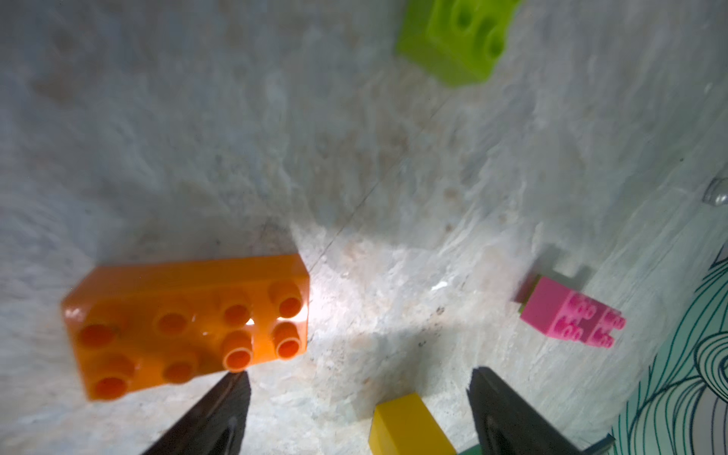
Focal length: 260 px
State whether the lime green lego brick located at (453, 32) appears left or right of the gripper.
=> right
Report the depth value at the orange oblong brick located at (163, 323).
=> 7.4 cm
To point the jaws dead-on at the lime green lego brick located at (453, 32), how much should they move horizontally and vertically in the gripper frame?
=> right by 3.1 cm, up by 10.5 cm
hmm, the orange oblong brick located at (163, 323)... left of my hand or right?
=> left
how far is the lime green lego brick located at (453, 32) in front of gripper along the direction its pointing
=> 4.0 cm
